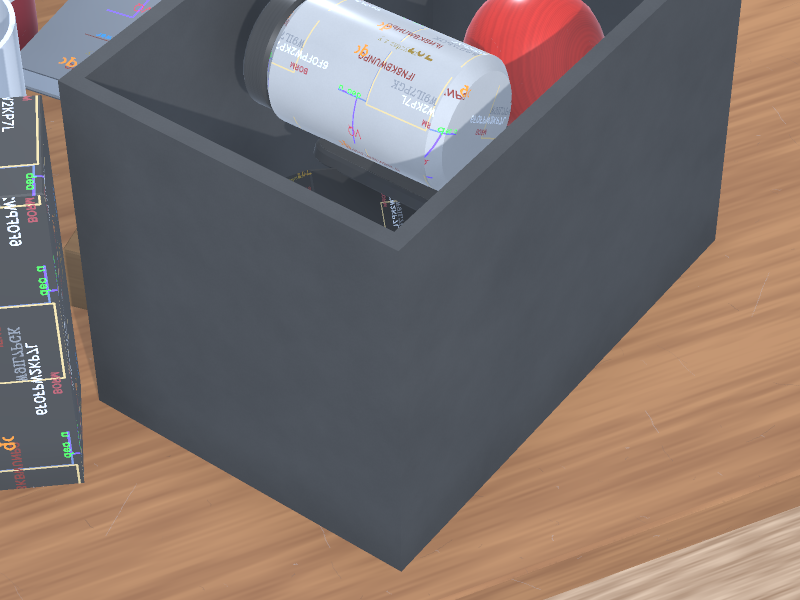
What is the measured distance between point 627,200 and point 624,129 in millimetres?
54

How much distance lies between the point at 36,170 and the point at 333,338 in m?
0.16

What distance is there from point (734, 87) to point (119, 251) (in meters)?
0.45

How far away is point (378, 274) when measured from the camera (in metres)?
1.14

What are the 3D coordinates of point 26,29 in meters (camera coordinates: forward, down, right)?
(1.561, -0.166, -0.229)

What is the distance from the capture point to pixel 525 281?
49.04 inches

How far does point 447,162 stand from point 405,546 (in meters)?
0.19

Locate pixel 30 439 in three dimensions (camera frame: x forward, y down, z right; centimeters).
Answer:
(128.6, 7.0, -18.7)

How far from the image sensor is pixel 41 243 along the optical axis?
1.19 meters

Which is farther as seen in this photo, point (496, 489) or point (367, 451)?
point (496, 489)

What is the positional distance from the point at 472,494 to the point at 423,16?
0.30m

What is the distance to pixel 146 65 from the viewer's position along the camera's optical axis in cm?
124.2

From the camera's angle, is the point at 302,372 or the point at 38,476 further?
the point at 38,476

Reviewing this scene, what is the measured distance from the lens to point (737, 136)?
1.51m

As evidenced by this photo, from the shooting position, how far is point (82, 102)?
3.937 feet

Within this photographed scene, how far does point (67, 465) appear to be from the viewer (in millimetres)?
1302

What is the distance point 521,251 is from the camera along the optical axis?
1226 mm

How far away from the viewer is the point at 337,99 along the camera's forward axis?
124.0 cm

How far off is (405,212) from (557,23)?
0.405 feet

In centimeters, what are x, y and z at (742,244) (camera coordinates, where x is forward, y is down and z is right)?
(143.9, -3.1, 19.4)

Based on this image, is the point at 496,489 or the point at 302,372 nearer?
the point at 302,372
